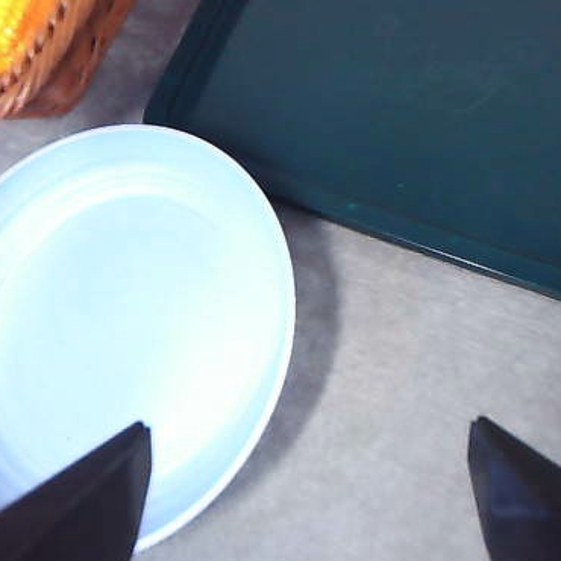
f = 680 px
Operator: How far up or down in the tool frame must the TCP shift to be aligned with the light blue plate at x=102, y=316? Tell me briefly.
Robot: Shift 0.066m down.
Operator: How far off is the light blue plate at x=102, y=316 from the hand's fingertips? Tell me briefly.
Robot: The light blue plate lies roughly 0.233m from the fingertips.
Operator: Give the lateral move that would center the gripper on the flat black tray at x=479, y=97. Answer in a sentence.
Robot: Taken left-right from the claw, the flat black tray is located 0.076m to the right.
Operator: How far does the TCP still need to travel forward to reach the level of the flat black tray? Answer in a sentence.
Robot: To be level with the flat black tray, the gripper must still advance 0.212m.
